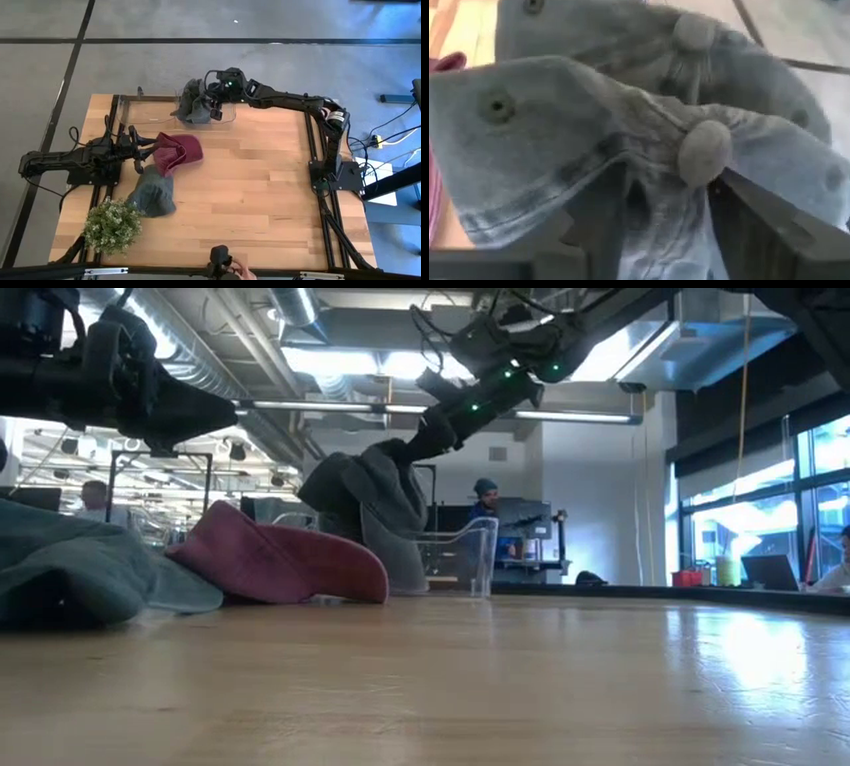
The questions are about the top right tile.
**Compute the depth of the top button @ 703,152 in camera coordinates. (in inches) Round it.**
~4 in

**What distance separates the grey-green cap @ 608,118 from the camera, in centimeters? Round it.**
~10 cm

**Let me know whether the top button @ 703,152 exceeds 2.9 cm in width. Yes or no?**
No

